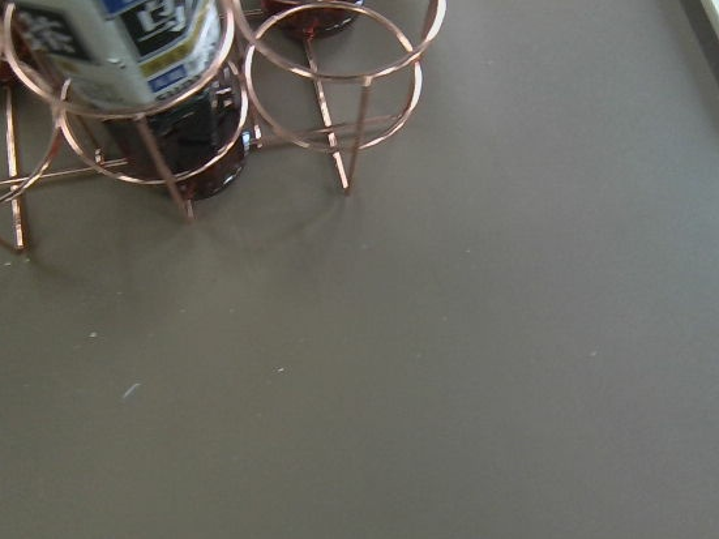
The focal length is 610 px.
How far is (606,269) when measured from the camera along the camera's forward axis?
0.347 metres

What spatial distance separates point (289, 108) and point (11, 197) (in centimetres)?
15.9

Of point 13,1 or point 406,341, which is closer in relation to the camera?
point 13,1

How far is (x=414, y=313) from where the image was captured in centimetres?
32.9

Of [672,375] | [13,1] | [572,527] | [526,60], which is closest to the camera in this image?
[13,1]

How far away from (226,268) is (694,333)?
261mm

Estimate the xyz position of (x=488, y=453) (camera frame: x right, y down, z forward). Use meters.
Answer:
(0.066, 0.094, 0.311)

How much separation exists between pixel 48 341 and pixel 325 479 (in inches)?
6.15

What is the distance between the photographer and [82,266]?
0.318 m

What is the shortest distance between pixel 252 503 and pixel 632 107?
0.320 m

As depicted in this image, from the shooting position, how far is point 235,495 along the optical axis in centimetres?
29.3

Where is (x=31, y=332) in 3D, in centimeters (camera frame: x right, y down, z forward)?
(-16.7, 3.2, 30.5)

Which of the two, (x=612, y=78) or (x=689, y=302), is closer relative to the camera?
(x=689, y=302)

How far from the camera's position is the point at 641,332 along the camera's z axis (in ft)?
1.110

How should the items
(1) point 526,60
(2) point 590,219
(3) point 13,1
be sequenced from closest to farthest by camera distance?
(3) point 13,1 → (2) point 590,219 → (1) point 526,60

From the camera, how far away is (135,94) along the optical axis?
0.215 meters

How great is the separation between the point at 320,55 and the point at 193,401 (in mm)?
217

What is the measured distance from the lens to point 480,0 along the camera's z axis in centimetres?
39.5

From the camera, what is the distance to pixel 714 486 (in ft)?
1.042

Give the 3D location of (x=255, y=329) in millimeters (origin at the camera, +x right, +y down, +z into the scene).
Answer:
(-55, 31, 318)

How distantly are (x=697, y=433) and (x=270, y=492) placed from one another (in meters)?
0.225

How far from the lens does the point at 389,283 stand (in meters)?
0.333

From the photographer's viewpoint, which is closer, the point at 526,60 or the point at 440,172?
the point at 440,172
